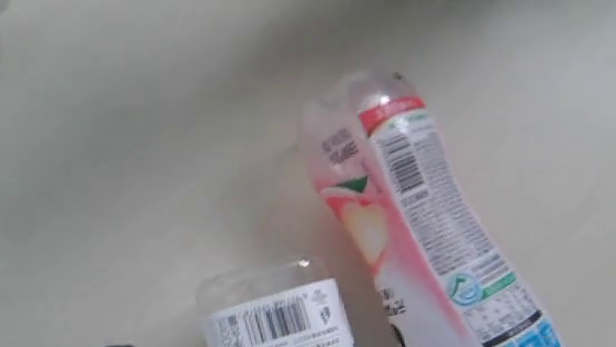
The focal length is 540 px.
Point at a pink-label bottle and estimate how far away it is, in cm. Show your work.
Position in the image: (431, 239)
Edges: (377, 287), (482, 226)
Apparent span = √((482 - 377)² + (287 - 226)²) = 121 px
Real span ≈ 5.3 cm
Distance = focal length × real span / apparent span = 540 × 5.3 / 121 = 23.7 cm
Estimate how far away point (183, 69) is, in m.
0.302
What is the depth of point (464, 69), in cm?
30.7
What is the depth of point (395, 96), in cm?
23.8
